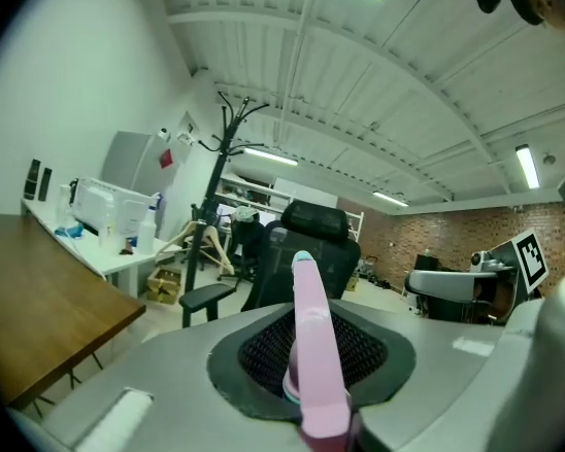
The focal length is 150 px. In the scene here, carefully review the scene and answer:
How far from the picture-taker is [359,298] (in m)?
2.696

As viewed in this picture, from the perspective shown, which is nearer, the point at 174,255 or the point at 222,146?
the point at 222,146

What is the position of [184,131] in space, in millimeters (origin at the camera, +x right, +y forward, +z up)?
(-1274, 1636, 1177)

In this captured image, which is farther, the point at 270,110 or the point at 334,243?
the point at 270,110

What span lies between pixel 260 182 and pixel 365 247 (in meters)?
3.996

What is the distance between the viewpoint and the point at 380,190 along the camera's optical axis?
11.908ft

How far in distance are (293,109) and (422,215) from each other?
155.85 inches

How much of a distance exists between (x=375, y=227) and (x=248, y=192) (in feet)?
13.268

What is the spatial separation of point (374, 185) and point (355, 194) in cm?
59.6

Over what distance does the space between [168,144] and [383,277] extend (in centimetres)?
523.6

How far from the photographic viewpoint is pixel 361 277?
4302 millimetres

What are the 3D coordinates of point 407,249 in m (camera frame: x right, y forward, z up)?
(3.270, 3.342, -0.665)

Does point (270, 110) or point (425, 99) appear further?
point (270, 110)

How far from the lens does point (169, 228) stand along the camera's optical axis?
85.36 inches

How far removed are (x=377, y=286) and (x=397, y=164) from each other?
3150mm

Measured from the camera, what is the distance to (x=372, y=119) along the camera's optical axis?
1682 mm

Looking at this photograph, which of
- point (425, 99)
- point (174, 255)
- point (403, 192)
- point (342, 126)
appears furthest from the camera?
point (403, 192)

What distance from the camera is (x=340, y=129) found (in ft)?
6.978

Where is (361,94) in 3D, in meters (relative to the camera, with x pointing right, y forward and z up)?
(0.907, 1.360, 1.583)

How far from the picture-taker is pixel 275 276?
2.403 ft

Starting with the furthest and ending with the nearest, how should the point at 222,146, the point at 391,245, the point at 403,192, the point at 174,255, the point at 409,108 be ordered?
the point at 391,245 > the point at 403,192 > the point at 174,255 > the point at 409,108 > the point at 222,146

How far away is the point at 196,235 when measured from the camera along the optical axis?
722 millimetres

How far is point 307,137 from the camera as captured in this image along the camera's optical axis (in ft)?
8.567
